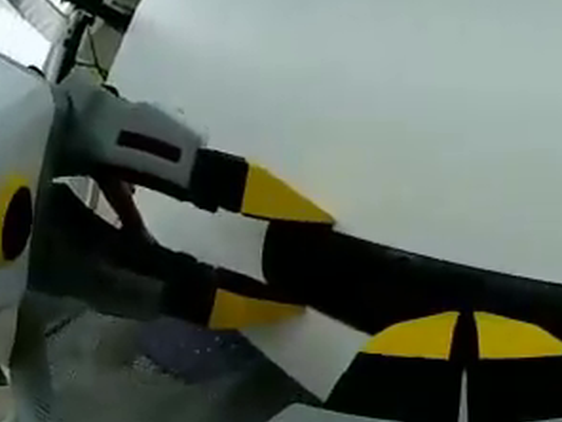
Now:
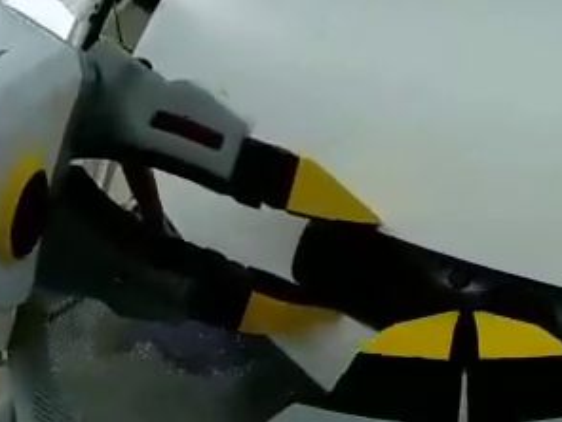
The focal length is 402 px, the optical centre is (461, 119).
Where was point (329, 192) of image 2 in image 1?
[280, 195]
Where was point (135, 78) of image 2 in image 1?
[101, 104]
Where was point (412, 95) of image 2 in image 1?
[357, 94]
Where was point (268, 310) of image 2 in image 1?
[235, 306]
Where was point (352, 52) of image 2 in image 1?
[303, 57]
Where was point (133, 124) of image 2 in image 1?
[102, 144]
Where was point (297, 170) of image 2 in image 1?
[247, 175]
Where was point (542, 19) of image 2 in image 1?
[472, 13]
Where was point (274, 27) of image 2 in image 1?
[235, 38]
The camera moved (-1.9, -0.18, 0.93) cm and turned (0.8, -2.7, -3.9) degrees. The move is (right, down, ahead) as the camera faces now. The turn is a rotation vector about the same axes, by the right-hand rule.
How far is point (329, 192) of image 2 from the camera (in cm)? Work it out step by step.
In image 1: (280, 195)
Lens distortion: too large to triangulate
Depth ≈ 13.8 cm
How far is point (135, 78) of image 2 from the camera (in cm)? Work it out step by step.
In image 1: (101, 104)
Lens distortion: too large to triangulate
Depth ≈ 9.2 cm
